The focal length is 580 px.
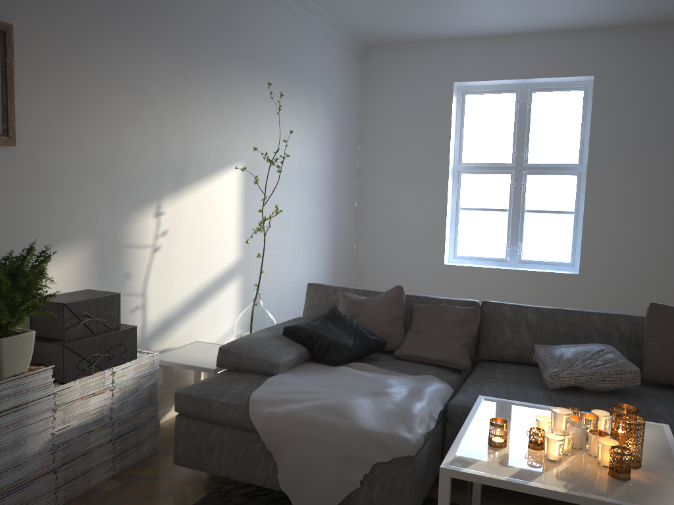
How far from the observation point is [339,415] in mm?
2277

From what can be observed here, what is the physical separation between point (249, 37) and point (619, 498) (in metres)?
3.42

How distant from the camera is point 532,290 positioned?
533 cm

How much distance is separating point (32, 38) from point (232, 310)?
2045 mm

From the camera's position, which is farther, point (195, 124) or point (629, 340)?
point (195, 124)

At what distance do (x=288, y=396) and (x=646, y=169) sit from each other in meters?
3.94

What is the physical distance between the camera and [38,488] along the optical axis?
7.39 ft

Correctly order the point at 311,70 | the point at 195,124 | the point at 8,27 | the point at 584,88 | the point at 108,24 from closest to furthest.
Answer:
the point at 8,27, the point at 108,24, the point at 195,124, the point at 311,70, the point at 584,88

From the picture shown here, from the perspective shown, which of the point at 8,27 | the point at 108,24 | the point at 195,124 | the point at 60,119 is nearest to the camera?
the point at 8,27

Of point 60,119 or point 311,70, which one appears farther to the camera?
point 311,70

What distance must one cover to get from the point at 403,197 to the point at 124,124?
130 inches

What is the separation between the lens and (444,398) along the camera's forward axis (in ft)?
8.61

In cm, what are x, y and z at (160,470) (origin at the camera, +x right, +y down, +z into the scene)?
(-82, 97, 270)

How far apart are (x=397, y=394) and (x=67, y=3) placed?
222 centimetres

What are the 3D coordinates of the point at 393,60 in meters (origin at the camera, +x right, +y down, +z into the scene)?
(0.55, -1.94, 5.64)

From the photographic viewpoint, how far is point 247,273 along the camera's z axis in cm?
408

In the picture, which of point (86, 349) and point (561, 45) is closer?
point (86, 349)

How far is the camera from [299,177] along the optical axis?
4704mm

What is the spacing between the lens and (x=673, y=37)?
4738mm

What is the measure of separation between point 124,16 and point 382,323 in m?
2.06

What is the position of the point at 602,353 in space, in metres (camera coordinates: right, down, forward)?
(1.24, 0.43, 2.72)

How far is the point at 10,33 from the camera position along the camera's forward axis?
2.27 metres

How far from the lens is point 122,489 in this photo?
251 centimetres
